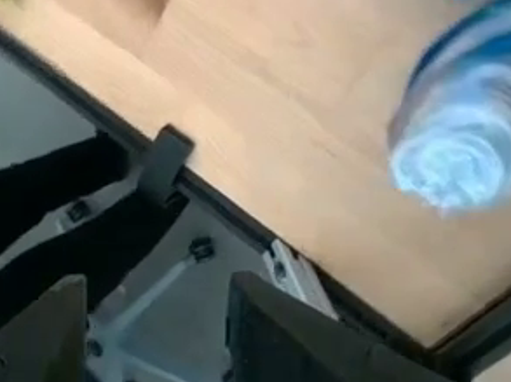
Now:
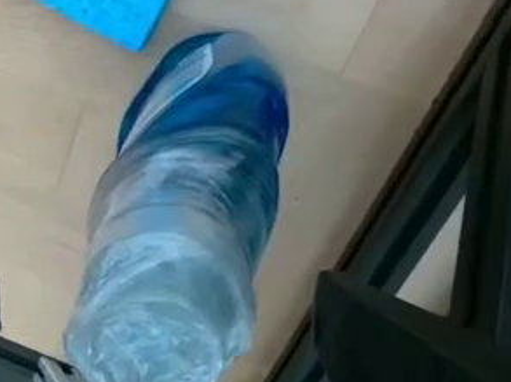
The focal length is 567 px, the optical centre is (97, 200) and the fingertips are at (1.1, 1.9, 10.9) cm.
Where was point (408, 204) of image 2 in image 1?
out of view
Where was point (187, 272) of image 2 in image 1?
[491, 131]
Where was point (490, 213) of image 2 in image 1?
out of view
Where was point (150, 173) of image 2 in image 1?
[471, 76]
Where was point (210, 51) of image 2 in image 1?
out of view
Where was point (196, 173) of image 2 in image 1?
[509, 82]
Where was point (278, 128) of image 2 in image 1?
out of view
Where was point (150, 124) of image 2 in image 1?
[473, 48]
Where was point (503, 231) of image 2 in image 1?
out of view
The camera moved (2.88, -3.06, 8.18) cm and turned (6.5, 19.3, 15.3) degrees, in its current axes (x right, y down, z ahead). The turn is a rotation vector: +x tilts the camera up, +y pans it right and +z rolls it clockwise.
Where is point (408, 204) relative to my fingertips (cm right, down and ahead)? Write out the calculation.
Match in image 1: out of view, so can't triangulate
Estimated depth ≈ 21.4 cm
Right of the camera ≈ 11.9 cm
Down from the camera ≈ 0.2 cm
From the fingertips = (right, down, depth) - fingertips = (11.9, 0.2, 21.4) - (1.1, 1.9, 10.9) = (10.8, -1.7, 10.5) cm
Between the fingers? no
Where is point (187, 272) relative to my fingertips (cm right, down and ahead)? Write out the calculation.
Match in image 1: (491, 131)
Lens distortion: small
Corrected for the turn = (491, 131) rotated by (-6.5, -19.3, -15.3) degrees = (235, 138)
Shift in y = 138 - 272 = -134 px
Pixels from centre = 138 - 200 = -62 px
Depth = (focal length × move down - pixels from centre × move ahead) / shift = (567 × (-3.06) - (-62) × 8.18) / (-134) = (-1735.02 - (-507.16)) / (-134) = -1227.86 / (-134) = 9.2 cm
Right of the camera = (x - centre x) × depth / focal length = (187 - 97) × 9.2 / 567 = 1.5 cm
Down from the camera = (y - centre y) × depth / focal length = (272 - 200) × 9.2 / 567 = 1.2 cm
From the fingertips = (right, down, depth) - fingertips = (1.5, 1.2, 9.2) - (1.1, 1.9, 10.9) = (0.4, -0.7, -1.7) cm
Between the fingers? maybe
